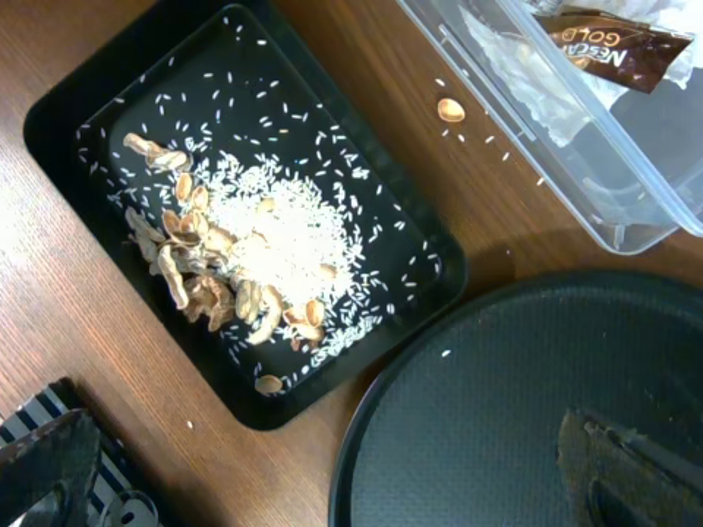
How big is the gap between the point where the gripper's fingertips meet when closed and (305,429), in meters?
0.280

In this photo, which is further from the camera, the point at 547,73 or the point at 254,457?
the point at 254,457

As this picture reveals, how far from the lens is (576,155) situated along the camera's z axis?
340mm

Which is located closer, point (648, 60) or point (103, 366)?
point (648, 60)

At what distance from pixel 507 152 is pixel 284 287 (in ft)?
0.622

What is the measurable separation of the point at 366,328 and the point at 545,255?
142 millimetres

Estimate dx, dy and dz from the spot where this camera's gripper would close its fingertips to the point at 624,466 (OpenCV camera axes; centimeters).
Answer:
(4.8, -0.2, -1.9)

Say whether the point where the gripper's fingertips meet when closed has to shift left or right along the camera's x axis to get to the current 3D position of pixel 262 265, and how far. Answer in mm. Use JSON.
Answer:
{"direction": "left", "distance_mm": 61}

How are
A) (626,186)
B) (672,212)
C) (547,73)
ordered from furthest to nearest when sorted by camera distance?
(626,186)
(547,73)
(672,212)

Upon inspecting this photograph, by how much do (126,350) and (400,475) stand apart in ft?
0.749

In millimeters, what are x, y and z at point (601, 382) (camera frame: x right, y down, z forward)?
(183, 88, 356)

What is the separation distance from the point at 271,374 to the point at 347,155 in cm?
17.1

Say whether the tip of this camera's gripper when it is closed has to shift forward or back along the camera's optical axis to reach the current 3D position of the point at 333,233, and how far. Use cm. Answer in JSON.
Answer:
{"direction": "forward", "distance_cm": 25.4}

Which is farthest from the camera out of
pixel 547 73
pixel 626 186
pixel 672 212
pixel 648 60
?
pixel 626 186

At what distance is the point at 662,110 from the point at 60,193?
429mm

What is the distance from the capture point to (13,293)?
351 millimetres

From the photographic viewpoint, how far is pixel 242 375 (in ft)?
1.162

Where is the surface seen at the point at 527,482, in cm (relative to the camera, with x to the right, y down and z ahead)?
(13.2, 16.4, 35.9)

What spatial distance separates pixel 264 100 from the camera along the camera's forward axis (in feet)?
1.129

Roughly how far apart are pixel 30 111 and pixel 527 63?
1.095ft

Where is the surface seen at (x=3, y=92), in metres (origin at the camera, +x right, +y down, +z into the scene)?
(-0.262, -0.128, 0.344)

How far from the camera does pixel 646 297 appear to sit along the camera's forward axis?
1.143 feet

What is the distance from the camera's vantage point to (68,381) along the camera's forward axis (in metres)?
0.355

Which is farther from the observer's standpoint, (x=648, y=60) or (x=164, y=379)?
(x=164, y=379)

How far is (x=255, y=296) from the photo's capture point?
1.136 ft

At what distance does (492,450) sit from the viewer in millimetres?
358

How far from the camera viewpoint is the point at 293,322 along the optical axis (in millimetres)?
351
